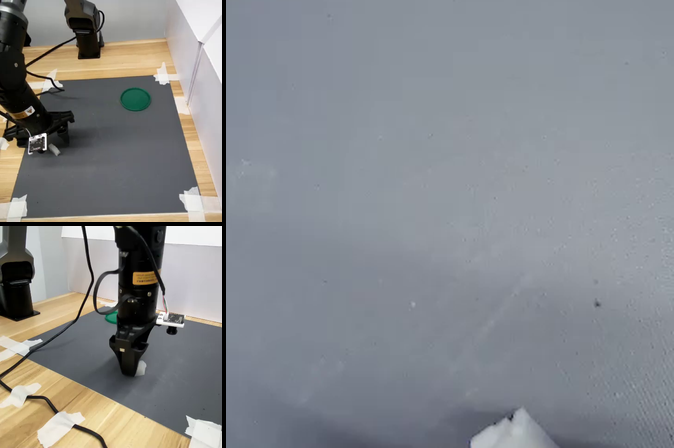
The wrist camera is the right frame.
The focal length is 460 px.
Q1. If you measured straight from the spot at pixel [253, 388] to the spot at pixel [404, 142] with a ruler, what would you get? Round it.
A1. 8 cm

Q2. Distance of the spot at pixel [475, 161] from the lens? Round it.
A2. It's roughly 10 cm from the lens.

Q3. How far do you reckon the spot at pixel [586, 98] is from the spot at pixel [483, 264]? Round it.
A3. They're about 4 cm apart.

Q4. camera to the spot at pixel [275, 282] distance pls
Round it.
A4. About 10 cm from the camera.

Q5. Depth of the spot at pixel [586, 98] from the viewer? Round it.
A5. It's 9 cm away.

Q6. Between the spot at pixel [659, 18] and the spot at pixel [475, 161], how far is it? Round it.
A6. Around 6 cm.

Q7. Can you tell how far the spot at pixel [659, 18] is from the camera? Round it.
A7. About 9 cm from the camera.

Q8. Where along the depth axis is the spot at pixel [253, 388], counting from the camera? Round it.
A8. 10 cm from the camera.

